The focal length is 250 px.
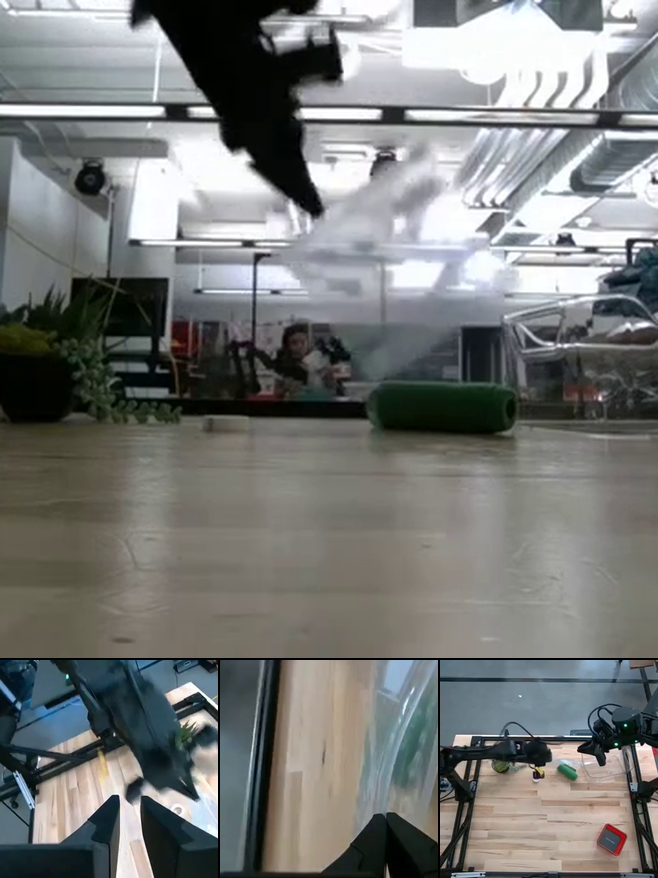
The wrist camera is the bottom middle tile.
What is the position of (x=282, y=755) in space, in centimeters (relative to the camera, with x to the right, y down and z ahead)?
(-6.6, -2.0, 37.7)

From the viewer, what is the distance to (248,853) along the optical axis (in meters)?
0.35

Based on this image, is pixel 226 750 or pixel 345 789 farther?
pixel 226 750

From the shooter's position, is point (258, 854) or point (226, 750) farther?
point (226, 750)

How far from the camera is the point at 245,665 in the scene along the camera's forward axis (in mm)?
1868

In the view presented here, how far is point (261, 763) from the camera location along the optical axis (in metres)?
0.37

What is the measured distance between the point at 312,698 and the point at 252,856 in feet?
0.77

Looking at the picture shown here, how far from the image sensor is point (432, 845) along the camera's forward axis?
6.8cm

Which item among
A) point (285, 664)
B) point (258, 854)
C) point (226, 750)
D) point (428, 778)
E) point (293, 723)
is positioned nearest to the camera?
point (428, 778)

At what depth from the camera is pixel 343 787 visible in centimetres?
31.4

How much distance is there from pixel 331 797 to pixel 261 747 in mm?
136

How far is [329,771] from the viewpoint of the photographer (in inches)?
12.99

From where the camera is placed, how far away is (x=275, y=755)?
1.260 ft

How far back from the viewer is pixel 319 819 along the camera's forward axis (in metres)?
0.32

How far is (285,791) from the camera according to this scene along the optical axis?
0.36 metres

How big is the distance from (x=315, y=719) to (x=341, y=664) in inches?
3.44

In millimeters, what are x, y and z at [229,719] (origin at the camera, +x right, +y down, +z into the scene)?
(-666, -332, 1819)

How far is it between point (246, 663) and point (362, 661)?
1736 millimetres

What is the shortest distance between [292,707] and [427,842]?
0.35 meters

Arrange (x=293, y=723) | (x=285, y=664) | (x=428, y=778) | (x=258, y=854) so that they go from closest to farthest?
1. (x=428, y=778)
2. (x=258, y=854)
3. (x=293, y=723)
4. (x=285, y=664)

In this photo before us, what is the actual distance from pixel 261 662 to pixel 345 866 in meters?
0.43

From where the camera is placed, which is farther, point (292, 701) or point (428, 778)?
point (292, 701)

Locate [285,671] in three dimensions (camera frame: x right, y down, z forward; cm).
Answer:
(-6.6, -15.4, 41.5)
